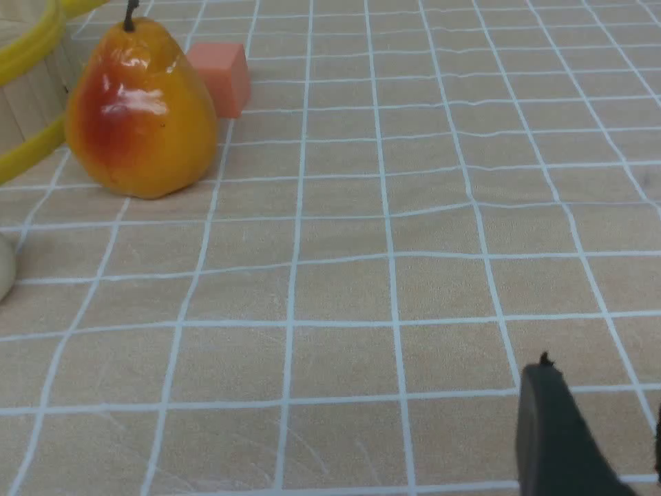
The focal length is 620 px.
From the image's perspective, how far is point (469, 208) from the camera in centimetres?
34.1

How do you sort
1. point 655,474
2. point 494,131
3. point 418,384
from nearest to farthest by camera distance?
point 655,474
point 418,384
point 494,131

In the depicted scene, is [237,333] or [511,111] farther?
[511,111]

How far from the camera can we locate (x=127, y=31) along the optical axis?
32.6cm

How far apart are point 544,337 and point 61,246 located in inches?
9.78

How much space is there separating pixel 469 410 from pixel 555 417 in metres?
0.165

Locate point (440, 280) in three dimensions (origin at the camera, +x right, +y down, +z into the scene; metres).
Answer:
(0.054, 0.016, 0.302)

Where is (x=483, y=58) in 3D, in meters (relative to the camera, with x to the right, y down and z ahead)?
(0.117, -0.145, 0.477)

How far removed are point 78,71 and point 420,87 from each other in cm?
23.5

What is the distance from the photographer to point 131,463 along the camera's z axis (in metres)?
0.240

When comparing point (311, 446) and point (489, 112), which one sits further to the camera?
point (489, 112)

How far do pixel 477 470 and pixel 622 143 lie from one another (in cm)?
24.8

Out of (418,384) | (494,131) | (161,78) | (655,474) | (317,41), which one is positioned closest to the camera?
(655,474)

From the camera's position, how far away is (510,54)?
48.0 centimetres

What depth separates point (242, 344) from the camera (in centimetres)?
27.9

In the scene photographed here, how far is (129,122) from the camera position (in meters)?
0.323

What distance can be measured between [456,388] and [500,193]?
0.138 meters

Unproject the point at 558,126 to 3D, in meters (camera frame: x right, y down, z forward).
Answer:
(0.148, -0.079, 0.402)

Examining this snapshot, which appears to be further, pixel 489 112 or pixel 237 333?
pixel 489 112

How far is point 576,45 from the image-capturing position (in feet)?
1.589

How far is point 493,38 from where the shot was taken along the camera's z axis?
0.501 m

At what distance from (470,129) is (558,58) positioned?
0.408 ft

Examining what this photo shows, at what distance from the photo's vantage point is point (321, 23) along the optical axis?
0.542m
